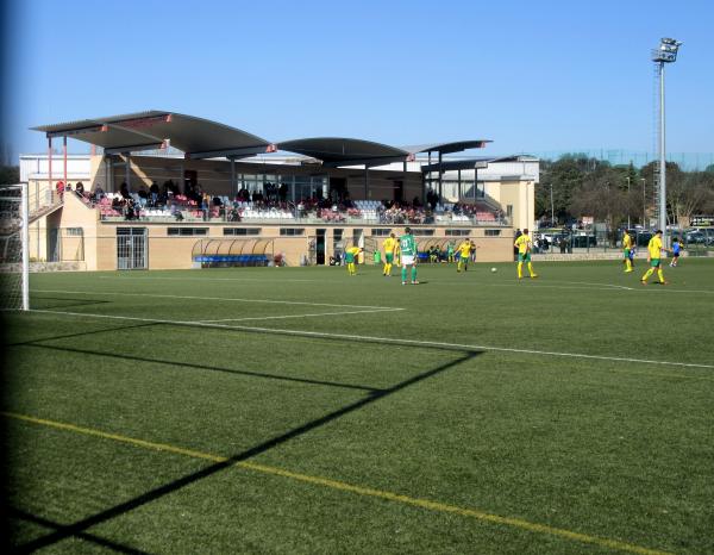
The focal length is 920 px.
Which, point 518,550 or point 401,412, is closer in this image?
point 518,550

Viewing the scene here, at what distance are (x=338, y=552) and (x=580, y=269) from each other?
44702 mm

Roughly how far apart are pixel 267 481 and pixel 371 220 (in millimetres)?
62538

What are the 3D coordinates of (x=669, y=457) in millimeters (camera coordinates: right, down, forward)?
(2262, 1305, 6641)

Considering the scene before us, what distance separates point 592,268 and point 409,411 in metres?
43.3

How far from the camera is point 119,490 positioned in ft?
19.0

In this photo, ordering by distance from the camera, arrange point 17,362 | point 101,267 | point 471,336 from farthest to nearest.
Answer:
point 101,267 > point 471,336 > point 17,362

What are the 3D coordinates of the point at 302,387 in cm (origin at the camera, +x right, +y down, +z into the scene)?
(-57, 116, 962)

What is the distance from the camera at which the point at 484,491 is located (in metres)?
5.79

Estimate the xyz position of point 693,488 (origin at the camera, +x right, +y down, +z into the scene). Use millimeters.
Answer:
(2144, 1347, 5848)

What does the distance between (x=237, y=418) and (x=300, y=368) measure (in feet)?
9.80

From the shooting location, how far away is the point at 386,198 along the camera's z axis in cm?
7662

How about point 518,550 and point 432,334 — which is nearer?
point 518,550

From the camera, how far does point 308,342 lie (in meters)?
13.8

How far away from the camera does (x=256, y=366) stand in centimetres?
1126

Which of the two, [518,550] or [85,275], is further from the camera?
[85,275]

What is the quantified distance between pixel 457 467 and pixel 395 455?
1.80 feet

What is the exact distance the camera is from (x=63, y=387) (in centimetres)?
955

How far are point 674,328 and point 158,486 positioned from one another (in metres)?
12.3

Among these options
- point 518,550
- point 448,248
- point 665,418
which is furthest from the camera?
point 448,248

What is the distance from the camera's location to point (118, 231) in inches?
2140

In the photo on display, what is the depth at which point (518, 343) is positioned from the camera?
1366 centimetres

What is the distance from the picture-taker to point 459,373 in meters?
10.7
